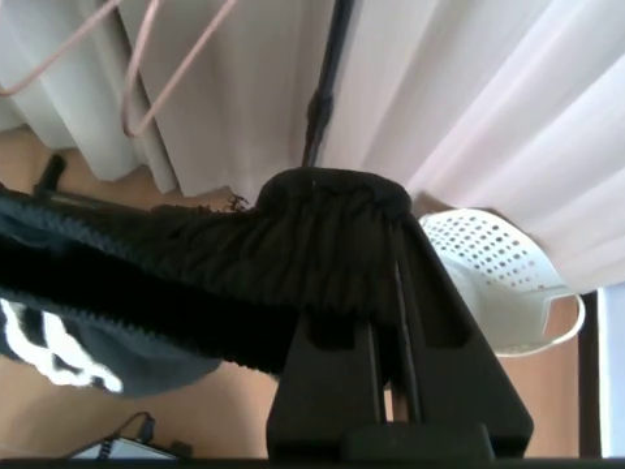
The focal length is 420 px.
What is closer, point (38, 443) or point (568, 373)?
point (38, 443)

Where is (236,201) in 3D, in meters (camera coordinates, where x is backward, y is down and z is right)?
(-1.359, -0.105, -0.238)

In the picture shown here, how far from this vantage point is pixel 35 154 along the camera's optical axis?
1372mm

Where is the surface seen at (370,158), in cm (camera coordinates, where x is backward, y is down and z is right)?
(-107.6, -19.5, 15.0)

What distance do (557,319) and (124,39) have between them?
145.4 centimetres

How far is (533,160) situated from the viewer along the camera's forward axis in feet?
2.80

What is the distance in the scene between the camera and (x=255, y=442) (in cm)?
115.1

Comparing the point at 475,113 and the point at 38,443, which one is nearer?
the point at 475,113

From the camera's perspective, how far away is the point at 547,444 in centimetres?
124.1

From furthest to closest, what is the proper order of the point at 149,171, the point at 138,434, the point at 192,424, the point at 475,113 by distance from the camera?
the point at 149,171 > the point at 192,424 > the point at 138,434 > the point at 475,113

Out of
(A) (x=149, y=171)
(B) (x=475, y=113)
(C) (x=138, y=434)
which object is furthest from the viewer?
(A) (x=149, y=171)

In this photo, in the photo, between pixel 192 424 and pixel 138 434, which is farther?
pixel 192 424

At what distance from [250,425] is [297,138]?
0.78 metres

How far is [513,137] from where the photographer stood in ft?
2.65

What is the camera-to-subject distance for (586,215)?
3.220 ft

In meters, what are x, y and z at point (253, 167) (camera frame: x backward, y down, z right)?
(-1.112, -0.175, -0.151)

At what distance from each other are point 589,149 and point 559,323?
79.7 cm

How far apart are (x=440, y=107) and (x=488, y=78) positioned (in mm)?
126

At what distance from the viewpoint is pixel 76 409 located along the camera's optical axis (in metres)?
1.13

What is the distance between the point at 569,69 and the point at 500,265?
0.72 meters

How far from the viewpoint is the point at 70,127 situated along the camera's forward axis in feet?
3.56

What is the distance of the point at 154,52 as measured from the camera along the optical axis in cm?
79.8

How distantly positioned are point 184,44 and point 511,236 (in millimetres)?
941
